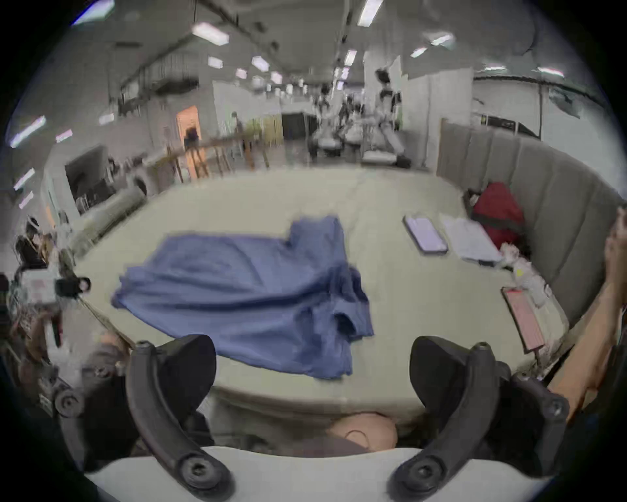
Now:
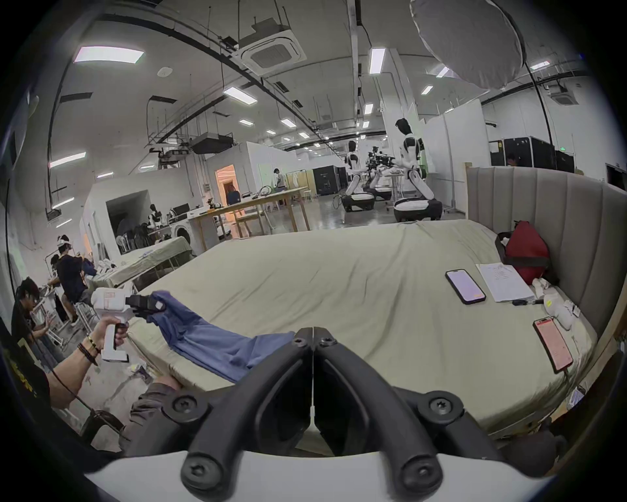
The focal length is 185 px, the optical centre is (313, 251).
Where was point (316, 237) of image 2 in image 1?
[270, 176]
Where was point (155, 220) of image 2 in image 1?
[113, 173]
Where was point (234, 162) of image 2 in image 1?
[197, 103]
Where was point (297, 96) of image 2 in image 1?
[274, 37]
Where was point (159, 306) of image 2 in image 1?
moved
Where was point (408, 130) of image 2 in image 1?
[386, 80]
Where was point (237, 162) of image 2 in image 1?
[201, 103]
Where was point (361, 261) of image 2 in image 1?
[311, 199]
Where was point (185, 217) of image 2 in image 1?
[141, 165]
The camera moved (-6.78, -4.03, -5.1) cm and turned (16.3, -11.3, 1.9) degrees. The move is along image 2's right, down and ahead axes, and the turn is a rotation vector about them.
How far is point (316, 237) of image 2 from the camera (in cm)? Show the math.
Match in image 1: (270, 176)
Lens distortion: small
With the camera's turn undone = (270, 176) rotated by (-16.3, 11.3, -1.9) degrees = (308, 234)
Disparity in x = 308 - 316 = -8 px, too small to triangulate
Depth by eye ≈ 115.3 cm
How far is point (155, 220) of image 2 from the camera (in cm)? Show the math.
Match in image 1: (113, 173)
Lens distortion: too large to triangulate
Depth by eye ≈ 445.6 cm
